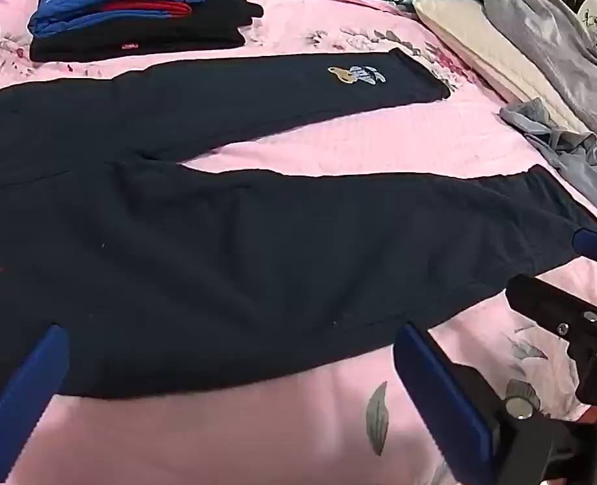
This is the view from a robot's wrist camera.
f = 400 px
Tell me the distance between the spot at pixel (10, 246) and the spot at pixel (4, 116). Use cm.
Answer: Approx. 16.3 cm
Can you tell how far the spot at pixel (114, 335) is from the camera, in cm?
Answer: Approx. 17.9 cm
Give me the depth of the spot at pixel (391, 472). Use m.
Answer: Approx. 0.162 m
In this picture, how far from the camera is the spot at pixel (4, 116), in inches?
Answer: Approx. 10.7 in
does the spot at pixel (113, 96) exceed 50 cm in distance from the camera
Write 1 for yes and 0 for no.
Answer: 0
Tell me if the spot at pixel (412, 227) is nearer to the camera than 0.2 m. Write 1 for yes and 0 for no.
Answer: 0
